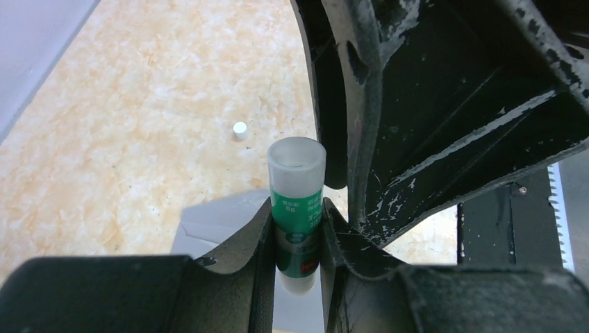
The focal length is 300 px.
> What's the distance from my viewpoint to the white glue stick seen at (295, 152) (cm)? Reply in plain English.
The white glue stick seen at (295, 152) appears at a camera distance of 9.9 centimeters.
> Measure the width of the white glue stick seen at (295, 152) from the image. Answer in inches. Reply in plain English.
In reality, the white glue stick seen at (295, 152) is 0.7 inches wide.
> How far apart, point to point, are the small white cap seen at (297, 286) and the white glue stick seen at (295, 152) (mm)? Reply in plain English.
In the real scene, the small white cap seen at (297, 286) and the white glue stick seen at (295, 152) are separated by 65 millimeters, point to point.
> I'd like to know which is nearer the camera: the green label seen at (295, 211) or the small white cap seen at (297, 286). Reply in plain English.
Between the green label seen at (295, 211) and the small white cap seen at (297, 286), the lens is nearest to the green label.
